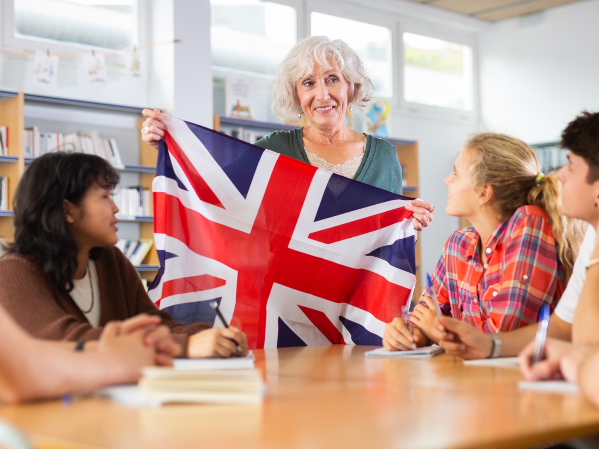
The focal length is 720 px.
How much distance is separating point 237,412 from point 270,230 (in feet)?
4.65

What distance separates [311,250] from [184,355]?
0.91 meters

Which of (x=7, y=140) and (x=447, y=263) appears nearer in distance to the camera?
(x=447, y=263)

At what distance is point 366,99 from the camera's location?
3191 millimetres

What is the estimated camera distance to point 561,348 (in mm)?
1478

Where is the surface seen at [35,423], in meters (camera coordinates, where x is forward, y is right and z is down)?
(1.12, -0.41, 0.31)

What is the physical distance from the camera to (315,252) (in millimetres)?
2591

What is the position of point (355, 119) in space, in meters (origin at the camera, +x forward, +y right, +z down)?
(7.63, 0.60, -1.12)

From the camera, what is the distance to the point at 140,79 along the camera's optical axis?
21.3ft

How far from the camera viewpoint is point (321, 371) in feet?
5.68

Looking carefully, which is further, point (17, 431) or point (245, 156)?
point (245, 156)

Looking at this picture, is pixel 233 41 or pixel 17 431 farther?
pixel 233 41

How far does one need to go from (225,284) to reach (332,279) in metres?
0.38

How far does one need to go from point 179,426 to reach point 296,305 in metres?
1.45

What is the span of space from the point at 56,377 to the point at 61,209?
2.76 feet

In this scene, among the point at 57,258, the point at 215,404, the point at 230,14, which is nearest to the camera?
the point at 215,404

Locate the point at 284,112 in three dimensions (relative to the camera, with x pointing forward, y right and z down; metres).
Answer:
(3.17, -0.07, -0.50)

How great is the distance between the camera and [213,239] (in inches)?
102

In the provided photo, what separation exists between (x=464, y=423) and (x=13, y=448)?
2.07ft

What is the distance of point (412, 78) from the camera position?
28.0 feet

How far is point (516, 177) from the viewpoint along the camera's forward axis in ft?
7.73

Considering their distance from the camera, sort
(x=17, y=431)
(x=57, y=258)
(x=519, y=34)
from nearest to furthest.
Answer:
(x=17, y=431)
(x=57, y=258)
(x=519, y=34)

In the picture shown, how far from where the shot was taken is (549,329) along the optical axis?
6.39 feet
